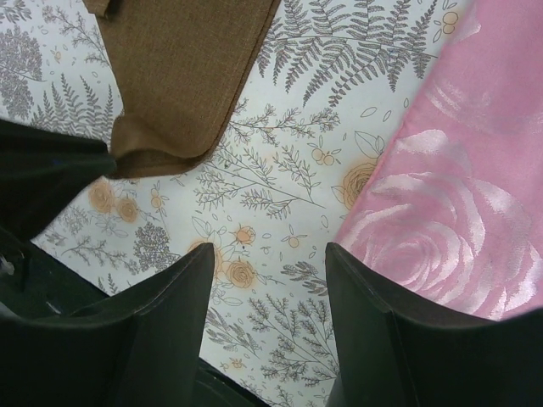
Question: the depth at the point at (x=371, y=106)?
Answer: I'd estimate 0.244 metres.

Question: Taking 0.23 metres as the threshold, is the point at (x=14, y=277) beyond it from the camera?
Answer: yes

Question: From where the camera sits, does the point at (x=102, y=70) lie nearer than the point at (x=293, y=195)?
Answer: no

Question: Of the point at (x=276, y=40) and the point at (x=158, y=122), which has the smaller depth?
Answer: It looks like the point at (x=276, y=40) is nearer.

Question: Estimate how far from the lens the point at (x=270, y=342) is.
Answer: Its depth is about 0.314 metres.

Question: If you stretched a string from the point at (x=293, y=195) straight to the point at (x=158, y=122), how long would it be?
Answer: Best guess: 0.151 metres.

